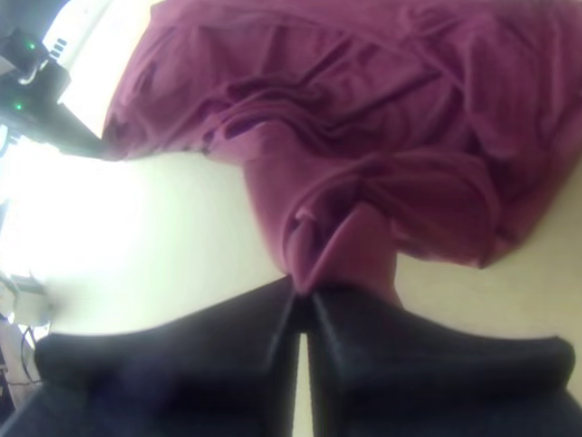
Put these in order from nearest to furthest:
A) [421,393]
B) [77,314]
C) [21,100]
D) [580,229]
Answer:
[421,393] < [580,229] < [21,100] < [77,314]

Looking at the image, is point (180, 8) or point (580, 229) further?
point (180, 8)

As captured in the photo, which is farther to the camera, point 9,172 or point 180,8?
point 9,172

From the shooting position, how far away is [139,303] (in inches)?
16.25

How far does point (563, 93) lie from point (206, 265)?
36.8cm

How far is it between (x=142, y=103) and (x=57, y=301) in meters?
0.322

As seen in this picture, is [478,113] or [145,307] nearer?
[478,113]

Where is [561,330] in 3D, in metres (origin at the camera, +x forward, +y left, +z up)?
(0.226, -0.199, -0.089)

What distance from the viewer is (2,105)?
0.371 metres

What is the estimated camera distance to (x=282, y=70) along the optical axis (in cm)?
38.8

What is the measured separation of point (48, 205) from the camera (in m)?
0.566

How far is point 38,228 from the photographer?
0.566m

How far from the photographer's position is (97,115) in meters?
0.552

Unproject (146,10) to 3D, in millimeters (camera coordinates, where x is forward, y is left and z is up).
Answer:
(582, 265, 366)

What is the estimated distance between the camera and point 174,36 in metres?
0.508

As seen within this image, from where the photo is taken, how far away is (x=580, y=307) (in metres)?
0.222

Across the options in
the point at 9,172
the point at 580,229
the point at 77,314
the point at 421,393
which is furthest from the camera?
the point at 9,172

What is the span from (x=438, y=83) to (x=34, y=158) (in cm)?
73.4

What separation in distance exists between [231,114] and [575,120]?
0.326m

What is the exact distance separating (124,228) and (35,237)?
0.881 ft

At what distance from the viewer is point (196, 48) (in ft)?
1.538

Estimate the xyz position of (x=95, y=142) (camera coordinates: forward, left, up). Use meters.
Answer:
(0.447, 0.256, 0.093)

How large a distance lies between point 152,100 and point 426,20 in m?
0.355
